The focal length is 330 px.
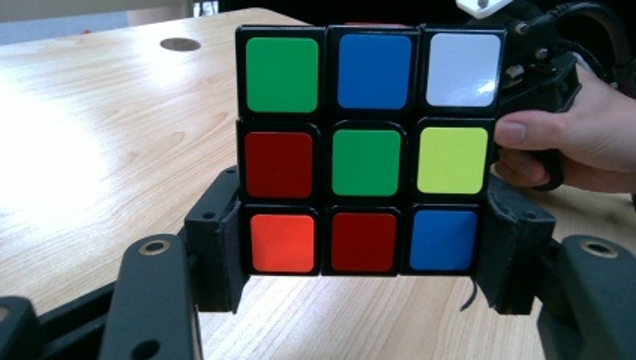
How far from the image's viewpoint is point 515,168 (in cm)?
24.4

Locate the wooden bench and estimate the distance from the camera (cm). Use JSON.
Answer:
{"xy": [96, 135], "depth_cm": 25.0}

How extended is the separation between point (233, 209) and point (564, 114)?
0.214 meters

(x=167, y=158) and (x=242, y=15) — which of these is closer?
(x=167, y=158)

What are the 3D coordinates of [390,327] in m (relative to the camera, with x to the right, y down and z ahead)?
(0.038, 0.077, 0.170)

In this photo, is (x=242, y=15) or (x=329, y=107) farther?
(x=242, y=15)

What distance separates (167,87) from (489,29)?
0.323 meters

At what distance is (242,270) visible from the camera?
0.277 feet

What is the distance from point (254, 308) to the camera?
16.6 centimetres

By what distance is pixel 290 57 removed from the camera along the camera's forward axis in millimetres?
72

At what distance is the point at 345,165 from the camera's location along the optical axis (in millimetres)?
79

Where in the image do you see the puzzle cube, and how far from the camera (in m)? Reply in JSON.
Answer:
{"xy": [365, 158], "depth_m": 0.078}

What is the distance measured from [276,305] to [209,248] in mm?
109

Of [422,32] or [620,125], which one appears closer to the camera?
[422,32]

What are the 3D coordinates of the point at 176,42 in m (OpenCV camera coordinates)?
(-0.184, -0.178, 0.420)

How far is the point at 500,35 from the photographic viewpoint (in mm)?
70

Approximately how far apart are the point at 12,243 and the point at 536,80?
1.015 ft

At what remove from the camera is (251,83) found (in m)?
0.075

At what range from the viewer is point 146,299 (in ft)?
0.180
